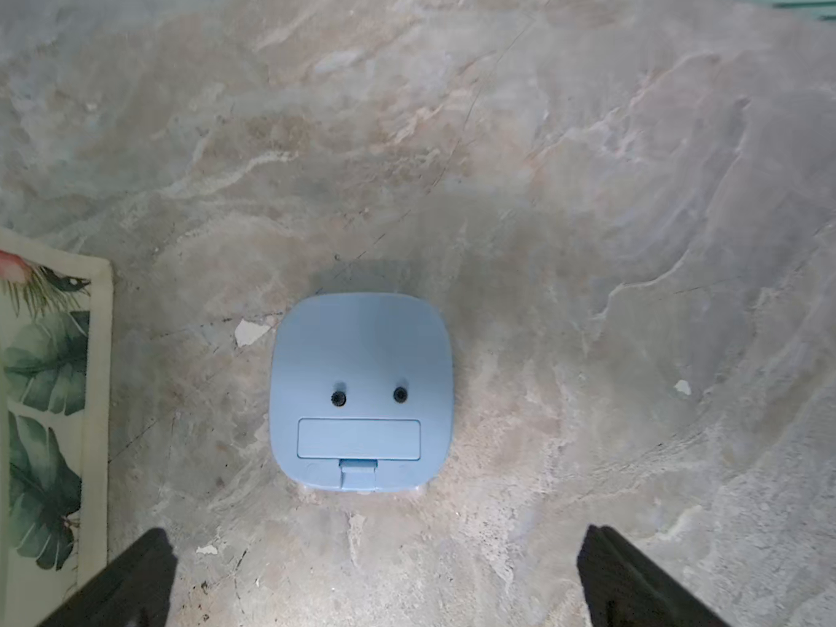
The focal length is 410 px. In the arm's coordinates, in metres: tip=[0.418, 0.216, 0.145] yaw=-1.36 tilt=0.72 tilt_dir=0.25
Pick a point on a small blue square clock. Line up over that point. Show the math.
Small blue square clock: pixel (361, 380)
Where the gripper would land: (379, 491)
Offset right in the picture ≈ -0.008 m
Offset up in the picture ≈ 0.048 m
Picture right, in the arm's axes = (cos(yaw), sin(yaw)) = (cos(-1.36), sin(-1.36)) = (0.209, -0.978)
Picture up, in the arm's axes = (-sin(yaw), cos(yaw)) = (0.978, 0.209)
Move = offset right · picture right + offset up · picture up = -0.008 · (0.209, -0.978) + 0.048 · (0.978, 0.209) = (0.045, 0.018) m
Target = tip + move = (0.418, 0.216) + (0.045, 0.018) = (0.463, 0.234) m
Length of the move = √(0.045² + 0.018²) = 0.048 m
Lined up before the move (within 0.02 m)? 0.048 ≥ 0.02, so no
